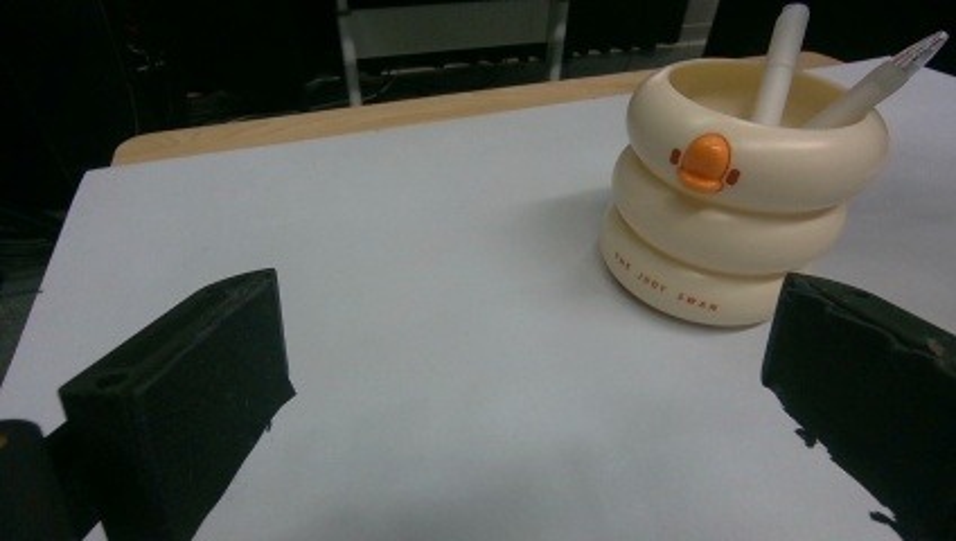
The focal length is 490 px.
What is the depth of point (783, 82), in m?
0.212
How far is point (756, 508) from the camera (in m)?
0.172
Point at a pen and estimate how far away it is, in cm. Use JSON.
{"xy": [887, 77], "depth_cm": 18.0}
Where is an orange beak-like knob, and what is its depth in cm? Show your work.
Location: (704, 163)
Edges: (696, 190), (713, 134)
Span in pixels = sqrt((713 - 696)^2 + (190 - 134)^2) = 59 px
True span: about 2.1 cm
Distance from the camera = focal length * true span / span in pixels = 490 * 2.1 / 59 = 17.4 cm
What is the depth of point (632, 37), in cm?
237.0
